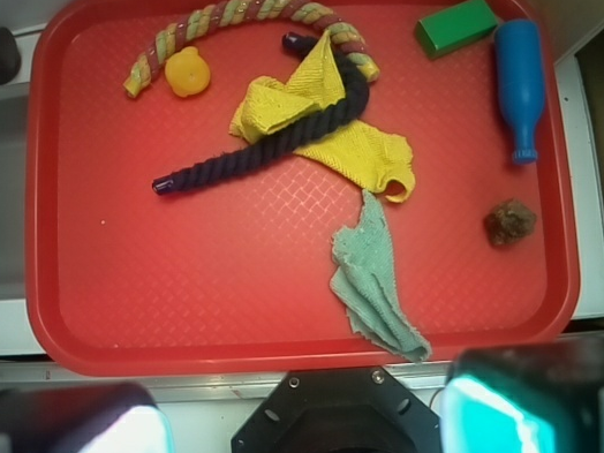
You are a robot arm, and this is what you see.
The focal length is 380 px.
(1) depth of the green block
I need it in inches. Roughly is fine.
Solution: 11 inches.
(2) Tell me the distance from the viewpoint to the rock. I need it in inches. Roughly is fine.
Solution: 10 inches.
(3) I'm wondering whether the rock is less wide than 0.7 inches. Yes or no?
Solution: No.
